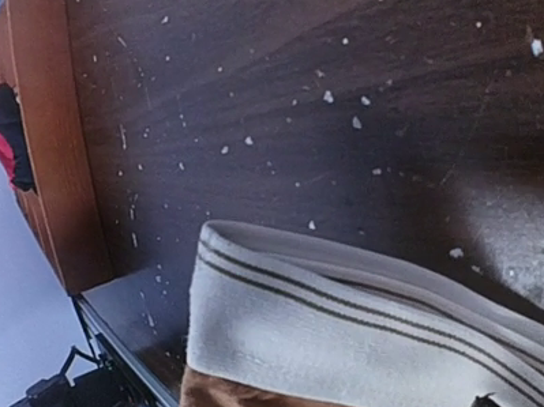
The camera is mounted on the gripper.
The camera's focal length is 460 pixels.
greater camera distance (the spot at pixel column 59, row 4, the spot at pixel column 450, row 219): spot at pixel column 59, row 4
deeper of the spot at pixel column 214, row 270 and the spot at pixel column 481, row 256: spot at pixel column 214, row 270
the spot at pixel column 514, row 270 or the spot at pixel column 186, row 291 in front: spot at pixel column 514, row 270
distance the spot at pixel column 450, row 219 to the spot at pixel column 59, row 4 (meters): 0.345
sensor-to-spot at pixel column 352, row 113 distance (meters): 0.124
